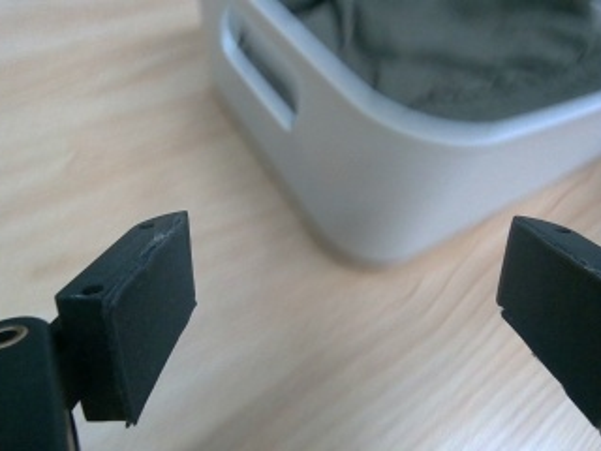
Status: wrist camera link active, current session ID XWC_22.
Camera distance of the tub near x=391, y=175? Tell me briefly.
14.5cm.

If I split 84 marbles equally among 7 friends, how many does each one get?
Each friend gets 12 marbles.

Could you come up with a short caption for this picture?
A robot gripper's open jaws hover near a pale plastic bin with dark fabric inside.

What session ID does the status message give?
The session ID is XWC_22.

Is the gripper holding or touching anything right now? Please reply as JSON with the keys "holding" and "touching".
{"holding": null, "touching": null}

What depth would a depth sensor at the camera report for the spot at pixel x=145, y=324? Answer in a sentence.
The depth is 7.6cm.

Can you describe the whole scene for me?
A light grey plastic bin with rounded corners and a handle slot sits on a pale wood-grain surface, with dark grey-green cloth inside it. Two black gripper jaws reach in from the left and right edges, open and apart. The picture is rather blurry.

